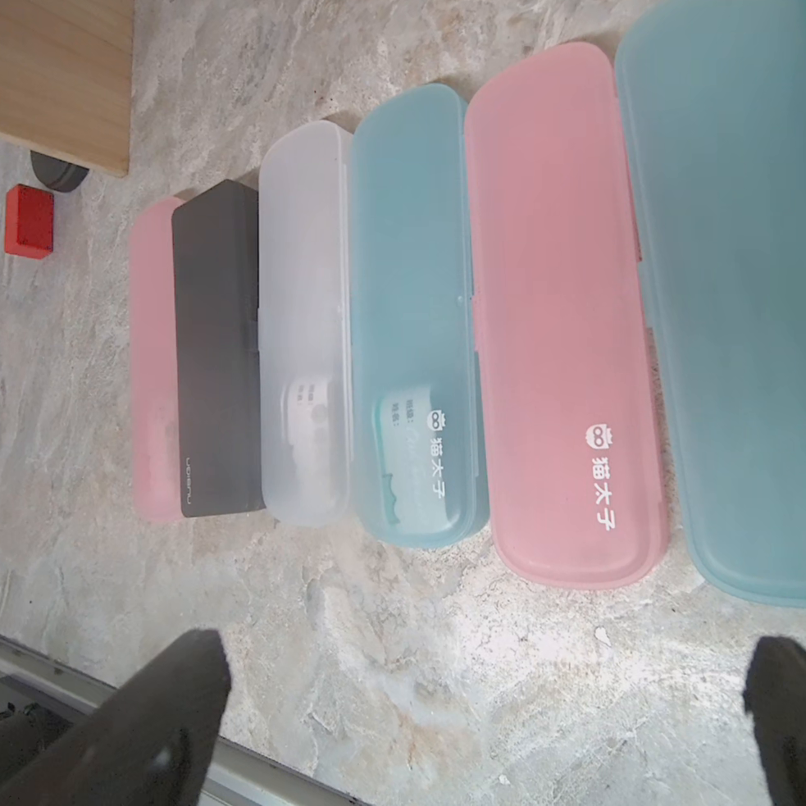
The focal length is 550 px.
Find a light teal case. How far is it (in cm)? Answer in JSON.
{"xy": [417, 480], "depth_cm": 27.3}
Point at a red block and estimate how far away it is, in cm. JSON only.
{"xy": [29, 202], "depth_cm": 53.3}
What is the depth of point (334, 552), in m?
0.321
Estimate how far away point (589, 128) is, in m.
0.239
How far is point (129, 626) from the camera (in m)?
0.426
